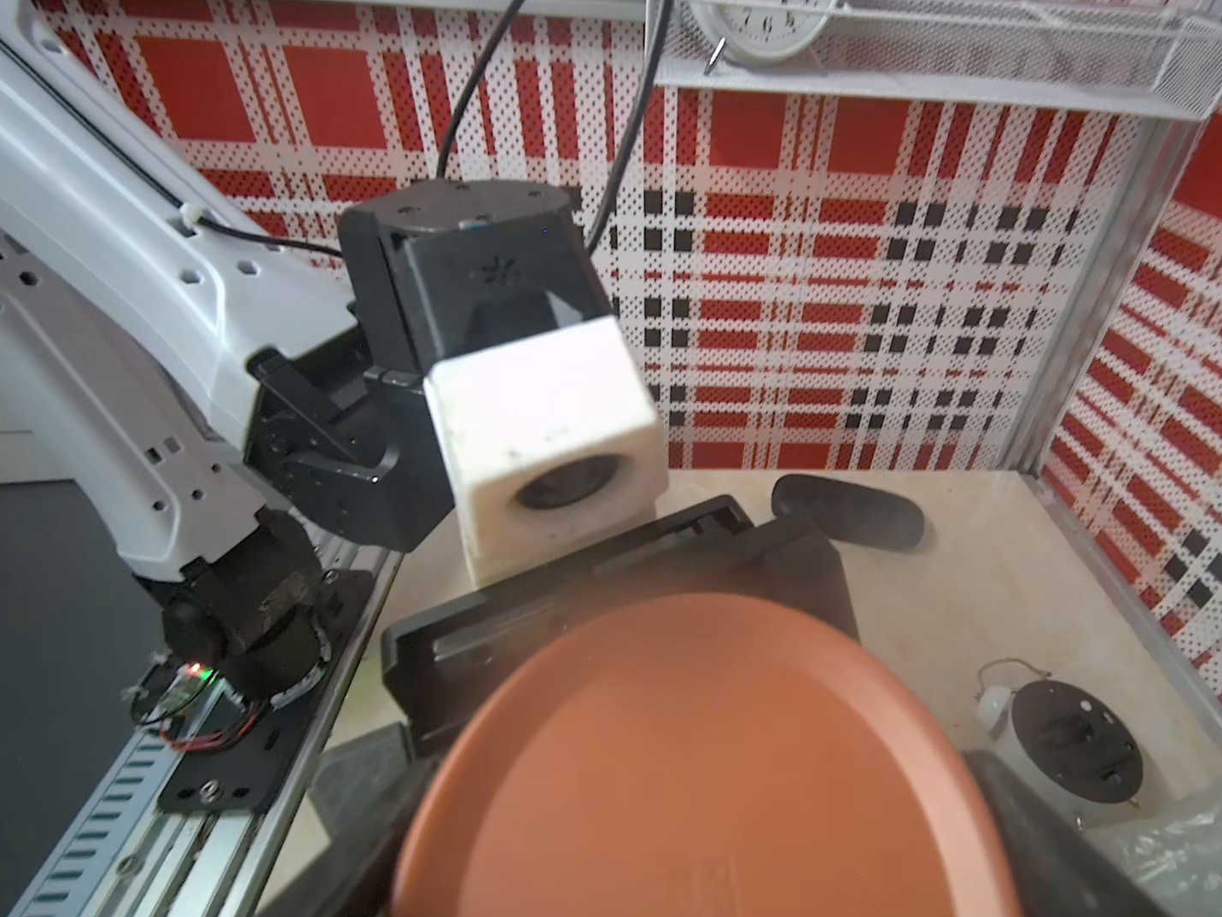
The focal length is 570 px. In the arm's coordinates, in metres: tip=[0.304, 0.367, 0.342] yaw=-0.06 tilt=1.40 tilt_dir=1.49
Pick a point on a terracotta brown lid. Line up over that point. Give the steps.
Terracotta brown lid: at (704, 820)
Going straight down, the gripper lands at: (699, 810)
Error right in the image ≈ -0.002 m
Error up in the image ≈ -0.008 m
Image right, in the arm's axes = (cos(yaw), sin(yaw)) = (cos(-0.06), sin(-0.06)) = (0.998, -0.060)
Image up, in the arm's axes = (-sin(yaw), cos(yaw)) = (0.060, 0.998)
Move = error right · image right + error up · image up = -0.002 · (0.998, -0.060) + (-0.008) · (0.060, 0.998) = (-0.002, -0.008) m
Target = tip + move = (0.304, 0.367) + (-0.002, -0.008) = (0.302, 0.359) m
Distance to move = √((-0.002)² + (-0.008)²) = 0.008 m
Lined up to begin with (within 0.02 m)? 0.008 < 0.02, so yes
